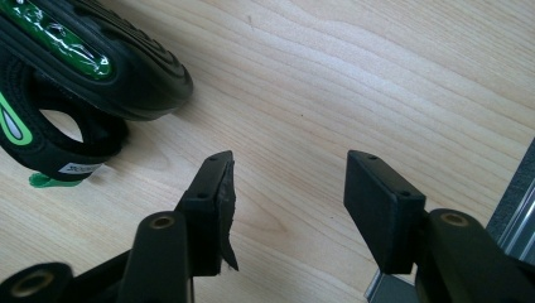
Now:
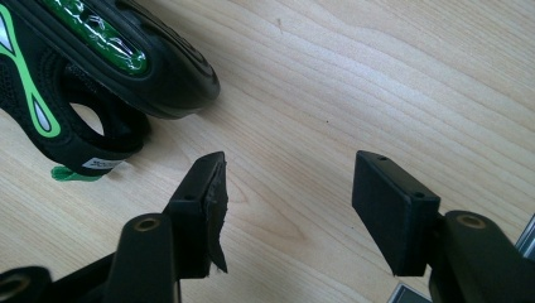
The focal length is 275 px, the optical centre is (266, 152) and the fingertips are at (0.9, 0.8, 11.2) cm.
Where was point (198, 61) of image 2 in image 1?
[167, 62]
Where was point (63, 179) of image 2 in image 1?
[42, 186]
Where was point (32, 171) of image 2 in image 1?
[12, 179]
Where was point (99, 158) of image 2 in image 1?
[75, 163]
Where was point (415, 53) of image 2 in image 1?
[384, 43]
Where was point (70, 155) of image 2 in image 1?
[44, 162]
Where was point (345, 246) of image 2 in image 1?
[325, 236]
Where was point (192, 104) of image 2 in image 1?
[164, 105]
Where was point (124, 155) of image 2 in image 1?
[102, 158]
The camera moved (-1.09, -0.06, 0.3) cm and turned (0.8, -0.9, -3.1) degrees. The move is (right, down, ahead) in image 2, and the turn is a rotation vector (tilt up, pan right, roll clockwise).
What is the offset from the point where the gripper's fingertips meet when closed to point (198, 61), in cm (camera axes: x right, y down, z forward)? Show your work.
Match in image 1: (167, 62)
Lens distortion: small
With the camera's turn undone = (167, 62) rotated by (-0.8, 0.9, 3.1) degrees = (177, 62)
Shift in x = 177 - 198 = -21 px
Pixels from centre = 177 - 266 = -89 px
Depth = (focal length * move right - pixels from centre * move ahead) / shift = (275 * (-1.09) - (-89) * 0.3) / (-21) = (-299.75 - (-26.7)) / (-21) = -273.05 / (-21) = 13.0 cm
Right of the camera = (x - centre x) * depth / focal length = (198 - 266) * 13.0 / 275 = -3.2 cm
Down from the camera = (y - centre y) * depth / focal length = (61 - 152) * 13.0 / 275 = -4.3 cm
From the fingertips = (right, down, depth) - fingertips = (-3.2, -4.3, 13.0) - (0.9, 0.8, 11.2) = (-4.1, -5.1, 1.8) cm
Between the fingers? no
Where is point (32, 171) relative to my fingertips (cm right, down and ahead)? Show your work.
Match in image 1: (12, 179)
Lens distortion: small
With the camera's turn undone = (12, 179) rotated by (-0.8, 0.9, 3.1) degrees = (18, 169)
Shift in x = 18 - 32 = -14 px
Pixels from centre = 18 - 266 = -248 px
Depth = (focal length * move right - pixels from centre * move ahead) / shift = (275 * (-1.09) - (-248) * 0.3) / (-14) = (-299.75 - (-74.4)) / (-14) = -225.35 / (-14) = 16.1 cm
Right of the camera ~ -13.9 cm
Down from the camera ~ 1.1 cm
From the fingertips = (right, down, depth) - fingertips = (-13.9, 1.1, 16.1) - (0.9, 0.8, 11.2) = (-14.8, 0.3, 4.9) cm
Between the fingers? no
